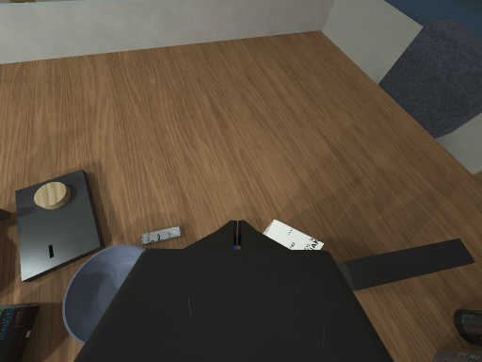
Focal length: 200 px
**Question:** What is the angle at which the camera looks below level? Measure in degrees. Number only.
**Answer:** 61

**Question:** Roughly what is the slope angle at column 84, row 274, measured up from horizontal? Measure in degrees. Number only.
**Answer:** 56

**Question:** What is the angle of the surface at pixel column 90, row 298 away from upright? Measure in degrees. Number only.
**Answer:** 53

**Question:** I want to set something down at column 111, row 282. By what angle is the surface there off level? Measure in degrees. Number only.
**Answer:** 0

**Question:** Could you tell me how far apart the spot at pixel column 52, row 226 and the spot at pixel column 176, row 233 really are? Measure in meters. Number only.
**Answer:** 0.227

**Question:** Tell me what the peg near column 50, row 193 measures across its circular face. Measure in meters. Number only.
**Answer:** 0.053

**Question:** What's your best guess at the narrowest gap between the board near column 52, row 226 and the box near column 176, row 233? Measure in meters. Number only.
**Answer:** 0.068

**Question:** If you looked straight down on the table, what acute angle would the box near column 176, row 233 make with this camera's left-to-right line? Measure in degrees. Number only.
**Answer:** 15

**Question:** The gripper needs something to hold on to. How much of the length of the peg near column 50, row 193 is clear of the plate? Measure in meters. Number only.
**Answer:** 0.014

